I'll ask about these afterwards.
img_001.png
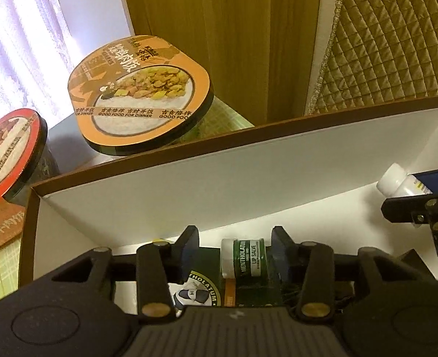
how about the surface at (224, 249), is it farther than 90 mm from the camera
yep

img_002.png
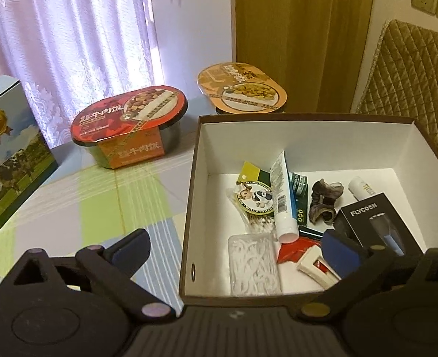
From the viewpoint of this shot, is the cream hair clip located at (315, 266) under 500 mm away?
yep

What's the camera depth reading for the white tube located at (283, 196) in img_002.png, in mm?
345

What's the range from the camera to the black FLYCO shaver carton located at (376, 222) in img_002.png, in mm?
307

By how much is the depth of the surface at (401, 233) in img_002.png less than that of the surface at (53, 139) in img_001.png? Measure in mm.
50

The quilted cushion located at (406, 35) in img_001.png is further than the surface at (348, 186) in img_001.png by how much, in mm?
153

